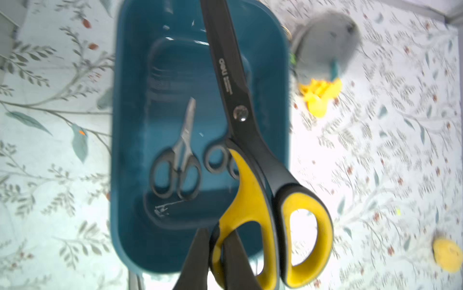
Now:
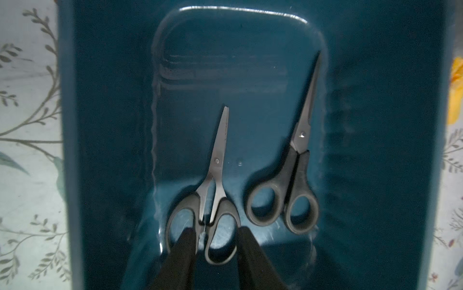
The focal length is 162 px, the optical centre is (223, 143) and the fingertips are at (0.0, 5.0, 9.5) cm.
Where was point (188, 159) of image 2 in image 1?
[166, 131]
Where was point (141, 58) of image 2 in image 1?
[143, 63]
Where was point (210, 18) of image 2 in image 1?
[183, 45]
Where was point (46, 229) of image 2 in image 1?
[60, 175]
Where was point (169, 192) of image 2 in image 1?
[153, 151]
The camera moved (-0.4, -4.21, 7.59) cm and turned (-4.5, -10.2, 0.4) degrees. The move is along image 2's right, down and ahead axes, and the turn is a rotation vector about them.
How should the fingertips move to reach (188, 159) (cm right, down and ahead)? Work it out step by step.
In image 1: (166, 131)
Lens distortion: small, but non-square pixels can throw off triangulation
Depth ~ 12.5 cm
Right of the camera = (x - centre x) * depth / focal length = (188 - 223) * 12.5 / 162 = -2.7 cm
Down from the camera = (y - centre y) * depth / focal length = (159 - 143) * 12.5 / 162 = 1.2 cm
Offset = (right, down, depth) - fingertips = (-2.7, 1.2, 12.5) - (0.0, 5.0, 9.5) = (-2.7, -3.8, 3.0) cm
Between the fingers? no
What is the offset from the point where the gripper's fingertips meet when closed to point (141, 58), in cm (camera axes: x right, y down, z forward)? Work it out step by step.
In image 1: (143, 63)
Lens distortion: small
Without the rotation = (143, 63) rotated by (4.5, 10.2, -0.4) degrees = (173, 53)
Shift in x = 173 - 141 = 32 px
Pixels from centre = 173 - 223 = -50 px
Depth = (focal length * move right - pixels from centre * move ahead) / shift = (162 * (-0.4) - (-50) * 7.59) / 32 = (-64.8 - (-379.5)) / 32 = 314.7 / 32 = 9.8 cm
Right of the camera ~ -4.9 cm
Down from the camera ~ -4.8 cm
Offset = (right, down, depth) - fingertips = (-4.9, -4.8, 9.8) - (0.0, 5.0, 9.5) = (-4.9, -9.8, 0.3) cm
Between the fingers? no
